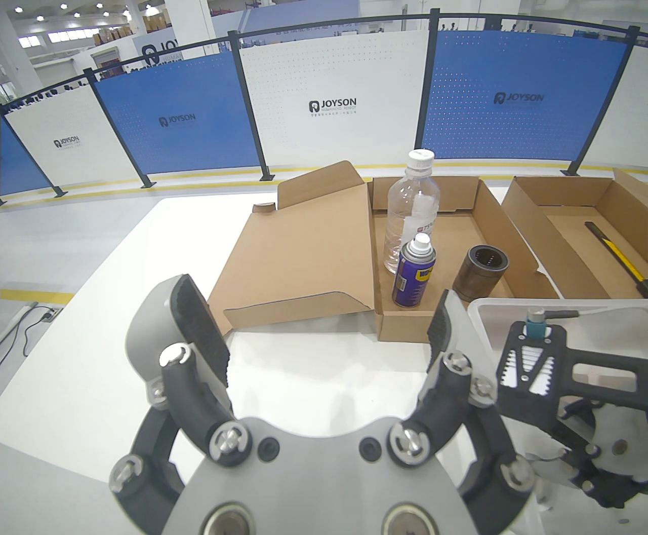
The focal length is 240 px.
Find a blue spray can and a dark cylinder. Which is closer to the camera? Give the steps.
Blue spray can: pixel (417, 259), depth ≈ 28.8 cm
Dark cylinder: pixel (484, 264), depth ≈ 33.2 cm
Depths: 28.8 < 33.2
Answer: blue spray can
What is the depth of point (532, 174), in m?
2.051
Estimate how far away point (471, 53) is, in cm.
163.3
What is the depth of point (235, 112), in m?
2.167
